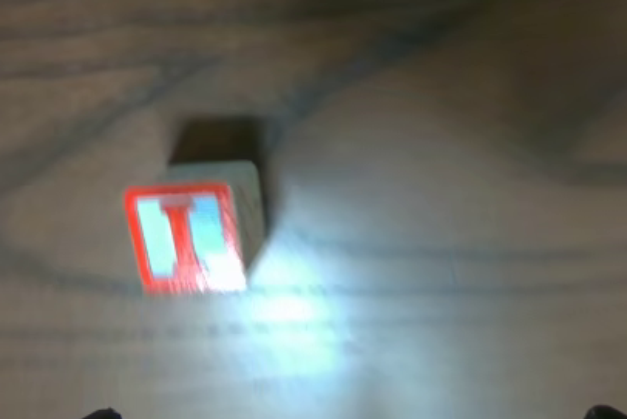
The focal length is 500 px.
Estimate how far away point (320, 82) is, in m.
0.15
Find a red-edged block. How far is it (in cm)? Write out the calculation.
Position in the image: (181, 214)
Endpoints: (181, 185), (189, 293)
Size in pixels = sqrt((189 - 181)**2 + (293 - 185)**2) = 108 px
Physical size ~ 3.0 cm
Distance = focal length * physical size / size in pixels = 500 * 3.0 / 108 = 13.9 cm
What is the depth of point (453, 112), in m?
0.15
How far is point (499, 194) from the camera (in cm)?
15.5
